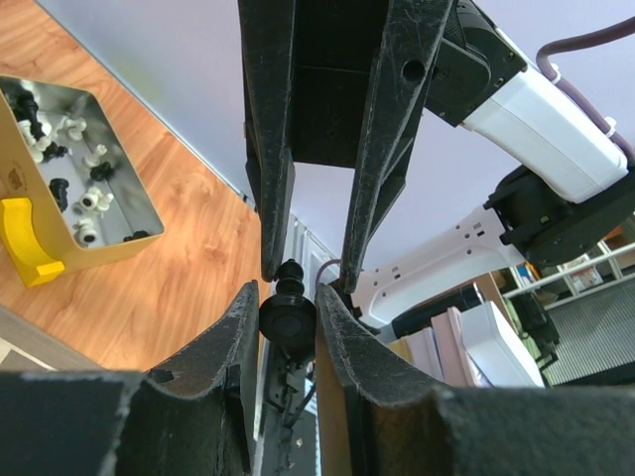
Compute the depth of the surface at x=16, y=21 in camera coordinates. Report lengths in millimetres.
Approximately 496 mm
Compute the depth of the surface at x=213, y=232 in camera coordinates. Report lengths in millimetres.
Approximately 621 mm
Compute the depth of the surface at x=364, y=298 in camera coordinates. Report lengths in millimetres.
Approximately 538 mm
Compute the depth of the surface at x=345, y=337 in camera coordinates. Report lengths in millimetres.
Approximately 96 mm
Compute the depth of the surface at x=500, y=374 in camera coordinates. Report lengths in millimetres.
Approximately 790 mm
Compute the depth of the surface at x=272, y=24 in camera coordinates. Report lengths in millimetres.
Approximately 150 mm
